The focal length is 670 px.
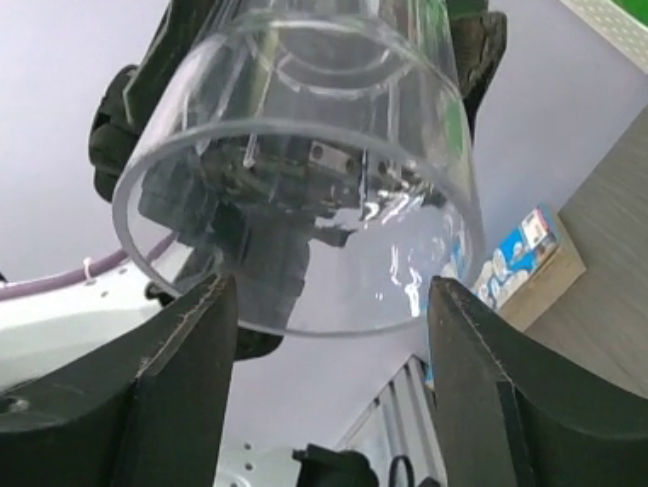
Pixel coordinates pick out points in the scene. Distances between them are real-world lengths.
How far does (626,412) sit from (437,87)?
0.09 metres

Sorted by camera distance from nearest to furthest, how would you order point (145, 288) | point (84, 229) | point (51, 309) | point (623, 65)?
point (145, 288)
point (51, 309)
point (623, 65)
point (84, 229)

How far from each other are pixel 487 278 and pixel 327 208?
56.6 cm

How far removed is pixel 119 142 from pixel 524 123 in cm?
52.6

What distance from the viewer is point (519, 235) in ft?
2.31

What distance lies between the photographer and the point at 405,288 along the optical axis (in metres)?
0.17

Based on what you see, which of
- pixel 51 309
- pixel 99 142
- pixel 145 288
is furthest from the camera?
pixel 51 309

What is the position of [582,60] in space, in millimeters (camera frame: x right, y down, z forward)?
(277, -196, 696)

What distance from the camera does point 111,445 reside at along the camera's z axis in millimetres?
71

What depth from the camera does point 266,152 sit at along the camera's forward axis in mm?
168

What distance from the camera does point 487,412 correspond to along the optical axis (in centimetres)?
9.1

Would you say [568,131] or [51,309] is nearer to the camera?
[51,309]

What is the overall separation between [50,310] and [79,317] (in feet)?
0.09

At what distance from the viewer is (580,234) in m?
0.65

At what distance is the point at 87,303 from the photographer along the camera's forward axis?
0.40 metres

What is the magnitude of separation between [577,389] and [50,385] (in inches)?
2.60

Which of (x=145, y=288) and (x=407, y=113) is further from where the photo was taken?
(x=145, y=288)

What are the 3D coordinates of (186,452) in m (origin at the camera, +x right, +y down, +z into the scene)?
(-0.021, 0.032, 0.105)

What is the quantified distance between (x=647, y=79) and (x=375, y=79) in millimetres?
680

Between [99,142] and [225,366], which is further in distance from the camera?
[99,142]

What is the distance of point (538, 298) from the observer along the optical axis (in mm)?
627

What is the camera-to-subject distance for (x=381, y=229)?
0.571 feet

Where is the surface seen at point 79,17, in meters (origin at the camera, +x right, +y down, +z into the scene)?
(-0.256, -0.236, 0.690)
